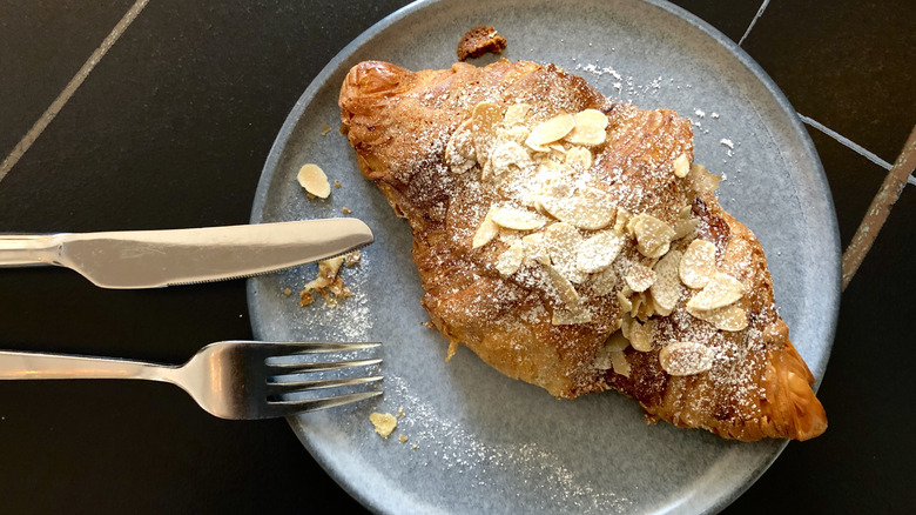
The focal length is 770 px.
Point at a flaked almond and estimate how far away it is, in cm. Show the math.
Pixel: (579, 206)
Opposite edges: (540, 196), (614, 215)
Apparent span = sqrt((614 - 540)**2 + (215 - 196)**2) = 76 px
Actual span ~ 2.4 cm
Distance = focal length * actual span / apparent span = 770 * 2.4 / 76 = 24.3 cm
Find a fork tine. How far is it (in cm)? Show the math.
Pixel: (316, 385)
Opposite edges: (268, 389), (381, 379)
Apparent span = sqrt((381 - 268)**2 + (389 - 379)**2) = 113 px
Actual span ~ 4.0 cm
Distance = focal length * actual span / apparent span = 770 * 4.0 / 113 = 27.3 cm
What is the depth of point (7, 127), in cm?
31.0
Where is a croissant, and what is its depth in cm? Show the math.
Pixel: (579, 243)
Opposite edges: (350, 71), (822, 430)
Apparent span = sqrt((822 - 350)**2 + (430 - 71)**2) = 593 px
Actual span ~ 19.5 cm
Distance = focal length * actual span / apparent span = 770 * 19.5 / 593 = 25.3 cm
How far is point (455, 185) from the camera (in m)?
0.258
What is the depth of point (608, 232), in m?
0.244
